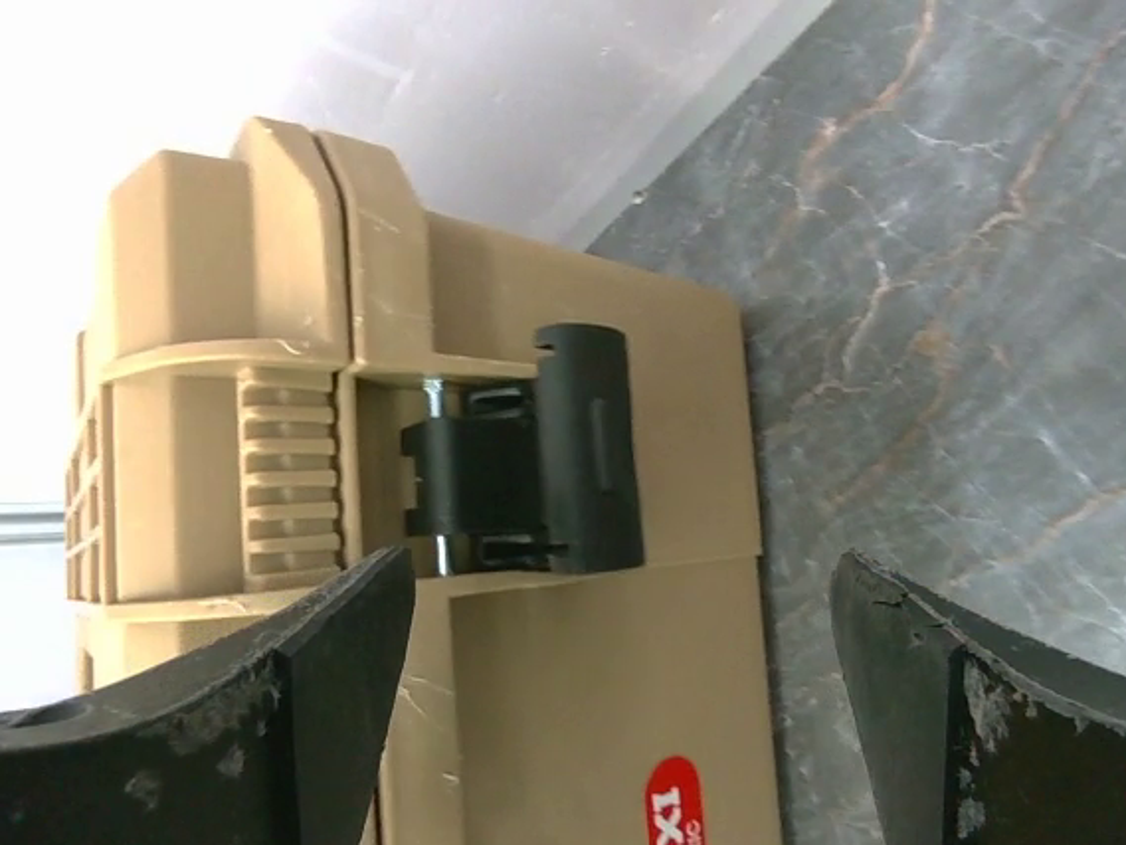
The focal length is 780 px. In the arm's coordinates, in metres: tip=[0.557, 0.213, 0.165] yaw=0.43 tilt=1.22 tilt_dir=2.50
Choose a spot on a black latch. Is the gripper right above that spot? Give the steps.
Black latch: pixel (525, 475)
Going straight down, the gripper lands at: (989, 557)
Offset right in the image ≈ -0.054 m
Offset up in the image ≈ 0.022 m
Image right, in the arm's axes = (cos(yaw), sin(yaw)) = (cos(0.43), sin(0.43)) = (0.909, 0.417)
Image up, in the arm's axes = (-sin(yaw), cos(yaw)) = (-0.417, 0.909)
Move = offset right · image right + offset up · image up = -0.054 · (0.909, 0.417) + 0.022 · (-0.417, 0.909) = (-0.058, -0.003) m
Goal = tip + move = (0.557, 0.213) + (-0.058, -0.003) = (0.499, 0.210) m
Length of the move = √((-0.058)² + (-0.003)²) = 0.058 m
Lined up (within 0.02 m)? 0.058 ≥ 0.02, so no
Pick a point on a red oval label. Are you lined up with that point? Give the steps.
Red oval label: pixel (675, 792)
Going straight down, the gripper lands at: (989, 557)
Offset right in the image ≈ -0.082 m
Offset up in the image ≈ -0.078 m
Image right, in the arm's axes = (cos(yaw), sin(yaw)) = (cos(0.43), sin(0.43)) = (0.909, 0.417)
Image up, in the arm's axes = (-sin(yaw), cos(yaw)) = (-0.417, 0.909)
Move = offset right · image right + offset up · image up = -0.082 · (0.909, 0.417) + (-0.078) · (-0.417, 0.909) = (-0.042, -0.105) m
Goal = tip + move = (0.557, 0.213) + (-0.042, -0.105) = (0.515, 0.108) m
Length of the move = √((-0.042)² + (-0.105)²) = 0.113 m
Lined up (within 0.02 m)? 0.113 ≥ 0.02, so no
